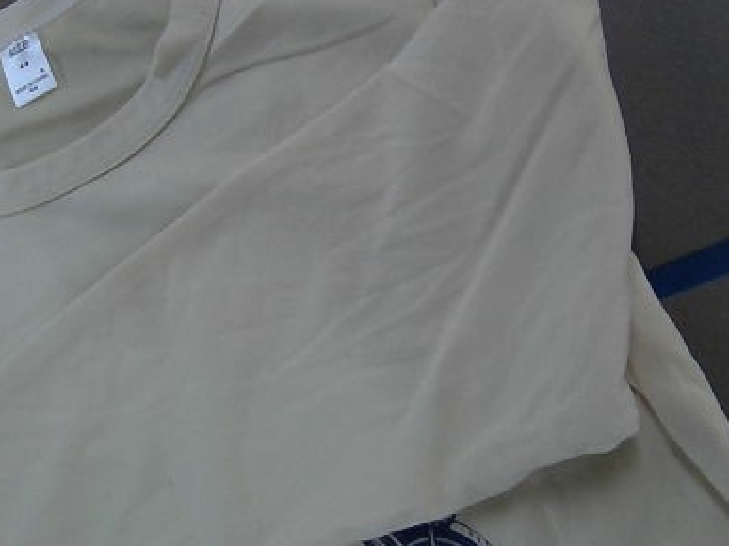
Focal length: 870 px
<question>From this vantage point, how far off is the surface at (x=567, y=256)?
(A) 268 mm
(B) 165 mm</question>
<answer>A</answer>
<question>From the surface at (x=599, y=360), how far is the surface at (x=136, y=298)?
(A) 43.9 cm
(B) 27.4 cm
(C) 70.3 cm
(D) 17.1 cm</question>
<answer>D</answer>
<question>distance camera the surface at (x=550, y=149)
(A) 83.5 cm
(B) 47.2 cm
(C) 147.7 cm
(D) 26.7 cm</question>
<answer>D</answer>
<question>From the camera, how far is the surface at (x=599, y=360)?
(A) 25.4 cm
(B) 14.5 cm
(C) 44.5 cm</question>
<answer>A</answer>
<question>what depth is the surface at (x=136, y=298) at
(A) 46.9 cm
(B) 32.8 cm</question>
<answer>B</answer>
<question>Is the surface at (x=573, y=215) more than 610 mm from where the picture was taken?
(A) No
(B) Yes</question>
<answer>A</answer>
